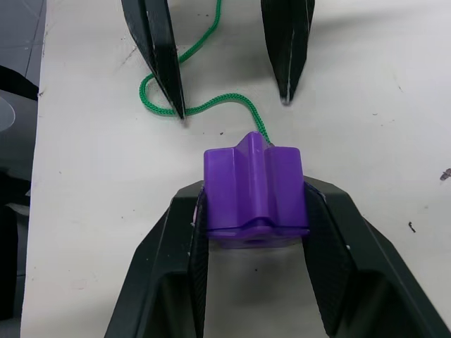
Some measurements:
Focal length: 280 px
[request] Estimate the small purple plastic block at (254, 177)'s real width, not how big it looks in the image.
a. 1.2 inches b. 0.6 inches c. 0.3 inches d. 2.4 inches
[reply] a
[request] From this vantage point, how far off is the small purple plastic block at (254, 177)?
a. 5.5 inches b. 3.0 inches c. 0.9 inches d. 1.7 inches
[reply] b
